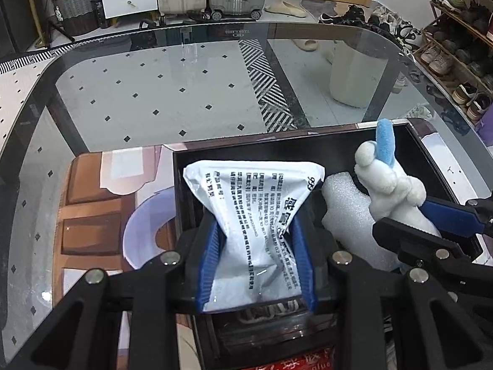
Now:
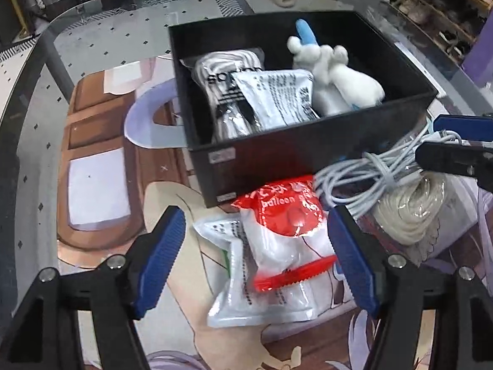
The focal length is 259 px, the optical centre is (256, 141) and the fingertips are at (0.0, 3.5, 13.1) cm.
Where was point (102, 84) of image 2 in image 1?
[98, 174]
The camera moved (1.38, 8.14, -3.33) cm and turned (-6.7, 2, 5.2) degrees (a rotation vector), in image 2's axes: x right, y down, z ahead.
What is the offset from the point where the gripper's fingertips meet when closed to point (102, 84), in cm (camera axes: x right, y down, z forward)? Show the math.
Same point in image 1: (98, 174)
Lens distortion: too large to triangulate
Depth by eye ≈ 24.0 cm
Right of the camera ≈ -16.8 cm
Down from the camera ≈ -6.2 cm
Offset = (right, down, depth) − fingertips = (-16.8, -6.2, 24.0) − (0.0, 3.5, 13.1) = (-16.8, -9.7, 10.9) cm
Would closing now pinch that exact spot? no
